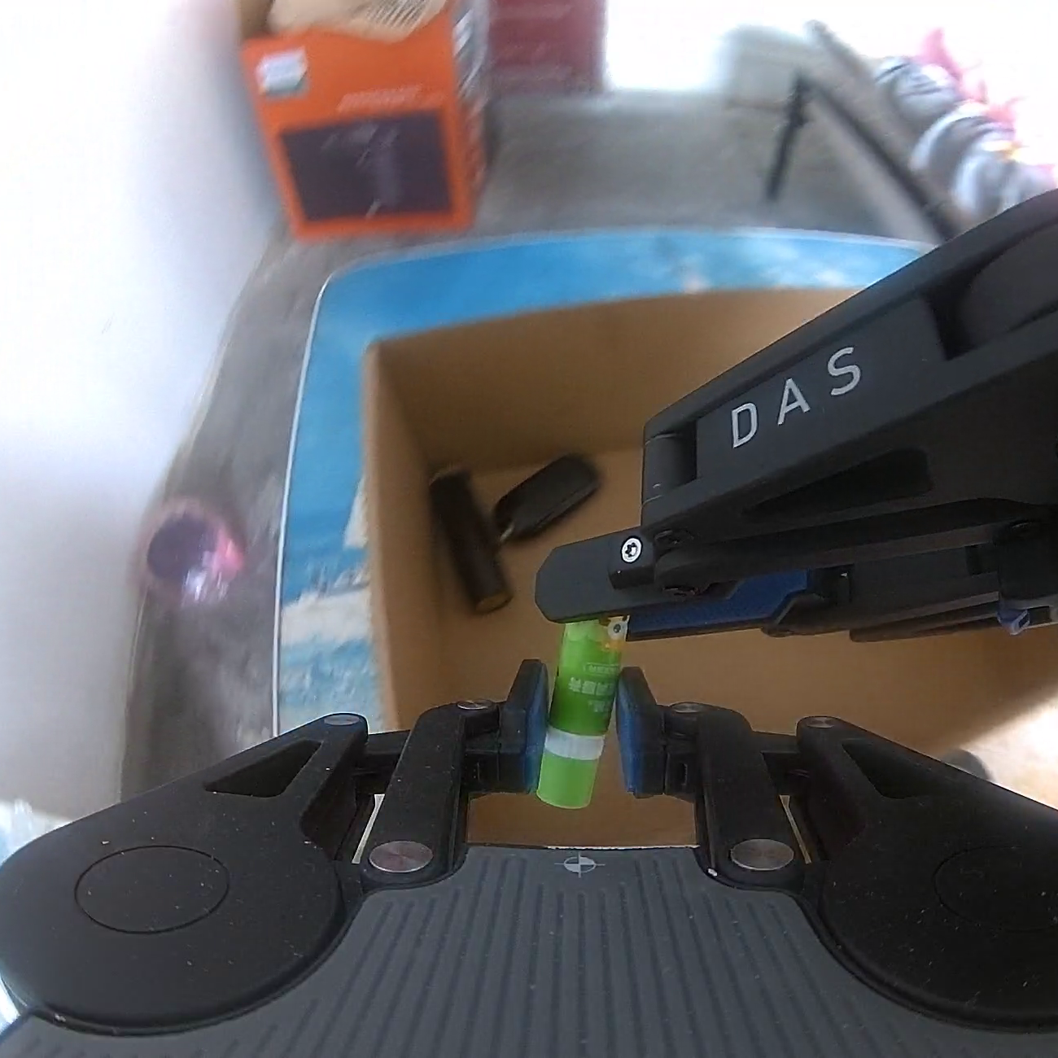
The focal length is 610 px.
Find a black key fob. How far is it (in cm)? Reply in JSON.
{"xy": [547, 496], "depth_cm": 31.5}
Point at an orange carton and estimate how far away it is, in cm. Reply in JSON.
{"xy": [360, 131], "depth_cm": 91.5}
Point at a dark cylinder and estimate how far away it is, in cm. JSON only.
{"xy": [469, 540], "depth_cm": 29.6}
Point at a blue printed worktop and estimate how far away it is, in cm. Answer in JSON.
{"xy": [320, 521], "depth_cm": 32.2}
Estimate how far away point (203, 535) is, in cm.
73.7
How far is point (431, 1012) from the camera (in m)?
0.039
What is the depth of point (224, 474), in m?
0.869
